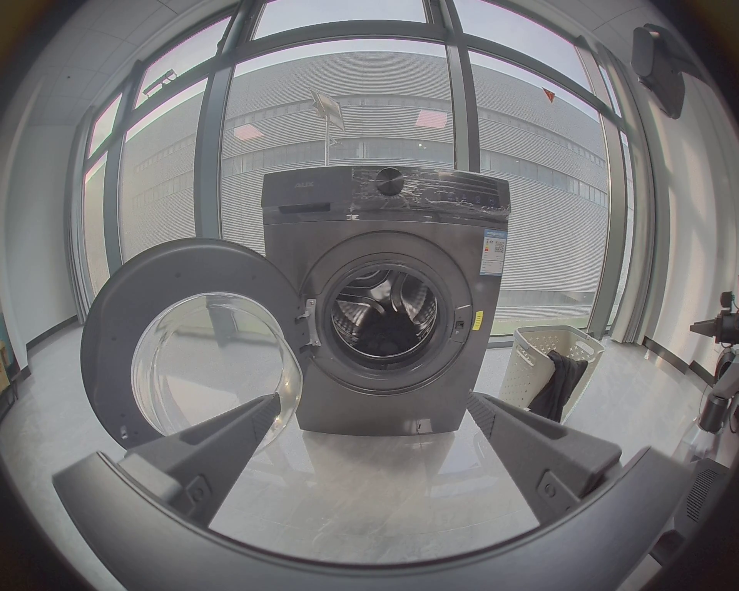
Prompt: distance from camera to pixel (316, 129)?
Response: Somewhere near 0.908 m.

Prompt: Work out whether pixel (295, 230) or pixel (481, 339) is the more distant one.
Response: Pixel (481, 339), I'd say.

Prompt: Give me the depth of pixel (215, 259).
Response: About 0.265 m from the camera.

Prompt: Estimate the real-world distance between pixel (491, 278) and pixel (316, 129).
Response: Close to 1.174 m.

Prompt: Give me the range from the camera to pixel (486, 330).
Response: I'd estimate 0.494 m.

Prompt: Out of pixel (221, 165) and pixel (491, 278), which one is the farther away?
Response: Pixel (221, 165) is further away.

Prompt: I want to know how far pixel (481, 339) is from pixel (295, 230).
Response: Around 0.558 m.

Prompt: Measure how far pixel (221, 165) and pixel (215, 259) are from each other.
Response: Straight line: 1.247 m.

